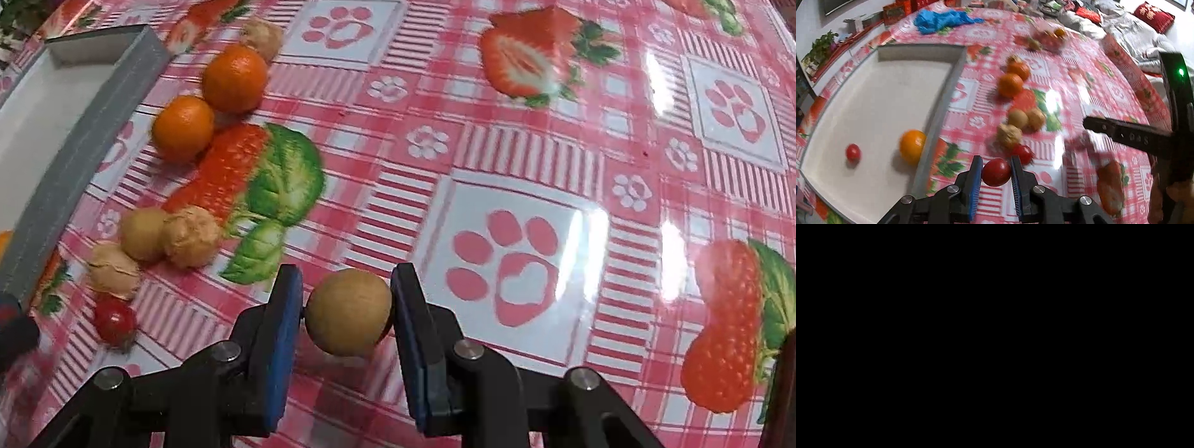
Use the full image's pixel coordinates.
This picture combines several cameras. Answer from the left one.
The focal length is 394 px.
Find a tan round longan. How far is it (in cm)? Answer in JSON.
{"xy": [349, 312], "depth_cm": 10.2}
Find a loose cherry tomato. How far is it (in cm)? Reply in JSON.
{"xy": [116, 320], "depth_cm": 14.7}
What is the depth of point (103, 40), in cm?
28.3
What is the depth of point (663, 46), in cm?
16.7
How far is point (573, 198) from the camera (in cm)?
14.2
